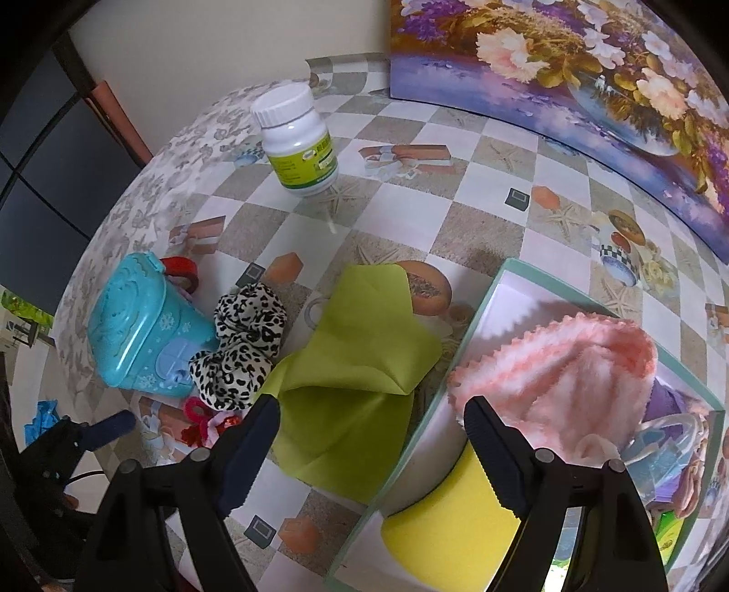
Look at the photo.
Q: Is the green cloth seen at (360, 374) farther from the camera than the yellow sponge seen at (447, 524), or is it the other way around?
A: The green cloth
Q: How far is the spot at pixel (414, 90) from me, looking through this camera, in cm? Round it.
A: Around 27 cm
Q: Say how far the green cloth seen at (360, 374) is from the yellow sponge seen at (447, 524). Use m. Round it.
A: Around 0.10 m
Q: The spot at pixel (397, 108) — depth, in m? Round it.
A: Around 0.29 m
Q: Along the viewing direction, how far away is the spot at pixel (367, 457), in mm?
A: Around 155 mm
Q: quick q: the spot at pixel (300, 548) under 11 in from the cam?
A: Yes
